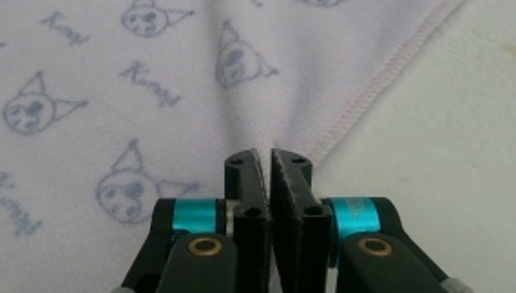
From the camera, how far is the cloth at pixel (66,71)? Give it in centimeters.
14.1

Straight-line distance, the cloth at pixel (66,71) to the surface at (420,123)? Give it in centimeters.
12.6

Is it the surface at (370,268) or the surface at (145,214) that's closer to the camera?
surface at (370,268)

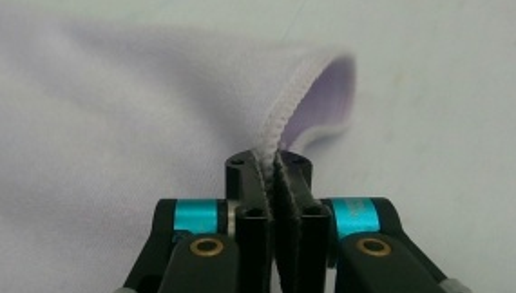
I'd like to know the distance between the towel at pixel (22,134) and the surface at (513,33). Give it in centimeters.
21.8

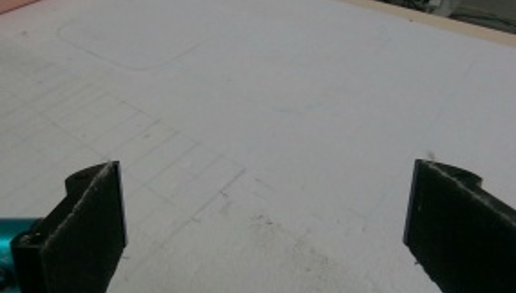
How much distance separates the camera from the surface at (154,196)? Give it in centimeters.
22.4

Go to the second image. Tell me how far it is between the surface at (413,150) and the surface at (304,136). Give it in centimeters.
4.1

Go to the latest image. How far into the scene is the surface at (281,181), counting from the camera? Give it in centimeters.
23.6

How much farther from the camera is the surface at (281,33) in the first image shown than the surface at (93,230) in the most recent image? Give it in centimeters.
8.0

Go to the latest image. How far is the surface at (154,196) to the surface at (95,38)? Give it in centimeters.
22.1

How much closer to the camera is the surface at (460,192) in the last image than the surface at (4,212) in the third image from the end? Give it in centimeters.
3.0

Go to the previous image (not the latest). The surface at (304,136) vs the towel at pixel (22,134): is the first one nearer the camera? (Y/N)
Y

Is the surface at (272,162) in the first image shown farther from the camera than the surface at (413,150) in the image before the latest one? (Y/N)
N

